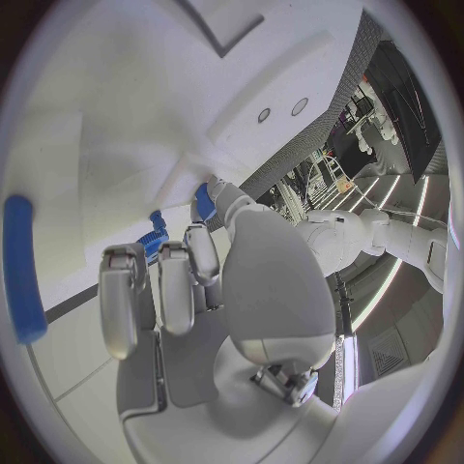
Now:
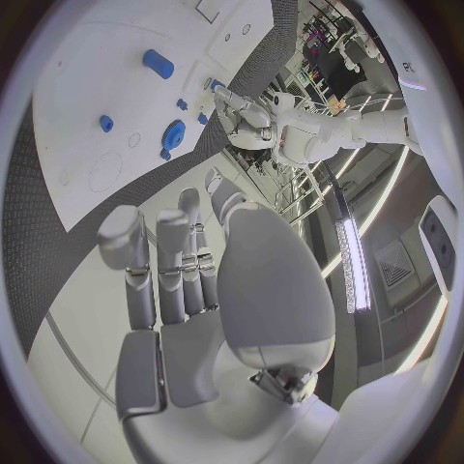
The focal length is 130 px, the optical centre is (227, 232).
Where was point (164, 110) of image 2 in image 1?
[125, 230]
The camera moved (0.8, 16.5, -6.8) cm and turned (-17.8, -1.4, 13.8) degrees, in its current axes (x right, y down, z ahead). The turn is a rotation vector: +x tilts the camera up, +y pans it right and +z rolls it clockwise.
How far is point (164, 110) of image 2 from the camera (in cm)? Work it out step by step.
In image 1: (125, 230)
Lens distortion: too large to triangulate
Estimated depth ≈ 18.0 cm
